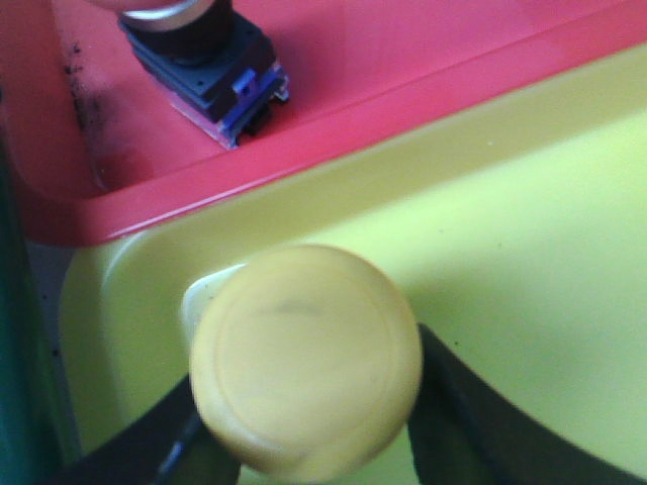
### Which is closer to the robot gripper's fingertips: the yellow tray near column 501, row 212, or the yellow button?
The yellow button.

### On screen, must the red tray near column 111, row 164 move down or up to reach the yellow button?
Down.

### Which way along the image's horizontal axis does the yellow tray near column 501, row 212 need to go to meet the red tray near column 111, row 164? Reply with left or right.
Left.

